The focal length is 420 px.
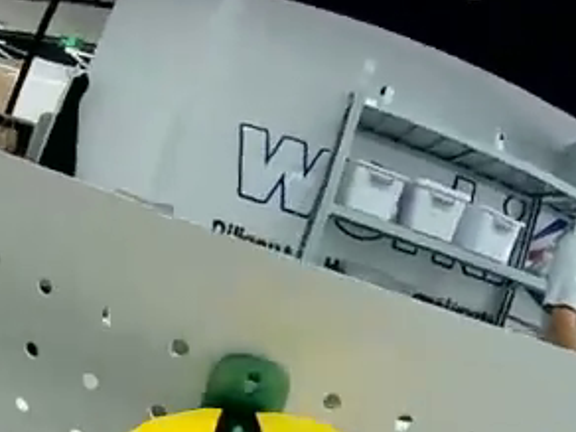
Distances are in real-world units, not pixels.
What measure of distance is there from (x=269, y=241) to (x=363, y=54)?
4.574 feet

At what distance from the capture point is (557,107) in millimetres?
2622

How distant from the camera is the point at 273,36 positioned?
2623mm

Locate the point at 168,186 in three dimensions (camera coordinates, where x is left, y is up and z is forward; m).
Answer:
(0.758, 0.190, 2.587)

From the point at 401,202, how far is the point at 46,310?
2.08 m

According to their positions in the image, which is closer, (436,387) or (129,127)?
(436,387)

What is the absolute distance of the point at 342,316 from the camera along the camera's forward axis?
4.70 inches

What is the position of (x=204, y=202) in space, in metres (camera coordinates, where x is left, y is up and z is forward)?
(0.530, 0.088, 2.618)

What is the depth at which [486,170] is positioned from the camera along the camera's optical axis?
2.42 m

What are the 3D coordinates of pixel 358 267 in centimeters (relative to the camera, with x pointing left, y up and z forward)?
(-45.1, -32.5, 263.4)

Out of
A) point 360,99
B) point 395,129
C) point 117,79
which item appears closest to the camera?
point 360,99

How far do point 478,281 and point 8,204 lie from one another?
296.1cm

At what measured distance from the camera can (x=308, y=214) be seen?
8.652ft

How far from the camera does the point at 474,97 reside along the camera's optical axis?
2.59 m

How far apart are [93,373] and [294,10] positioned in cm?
290.5

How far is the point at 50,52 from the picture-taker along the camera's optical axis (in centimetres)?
307.1

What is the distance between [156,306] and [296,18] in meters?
2.86

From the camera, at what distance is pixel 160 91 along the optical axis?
2.48m

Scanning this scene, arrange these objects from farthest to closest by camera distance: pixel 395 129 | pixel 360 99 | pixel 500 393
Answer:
1. pixel 395 129
2. pixel 360 99
3. pixel 500 393

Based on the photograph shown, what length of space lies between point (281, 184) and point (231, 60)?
0.89 metres

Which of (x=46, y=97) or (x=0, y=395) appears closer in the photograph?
(x=0, y=395)

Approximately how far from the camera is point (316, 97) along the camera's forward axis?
2.63 m

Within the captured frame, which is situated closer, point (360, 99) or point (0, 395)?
point (0, 395)
